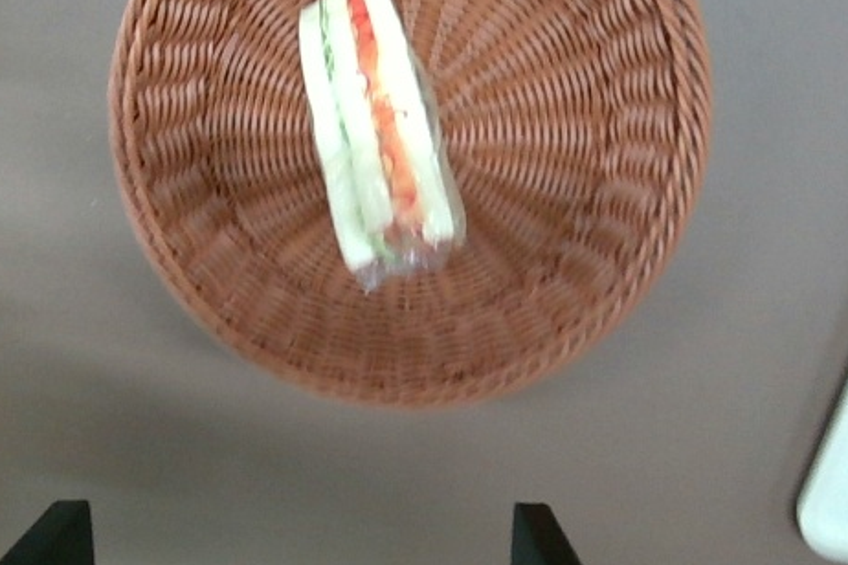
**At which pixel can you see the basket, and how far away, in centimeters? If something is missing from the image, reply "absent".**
(577,200), 39.1 centimeters

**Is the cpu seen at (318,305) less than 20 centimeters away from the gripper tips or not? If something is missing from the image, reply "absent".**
absent

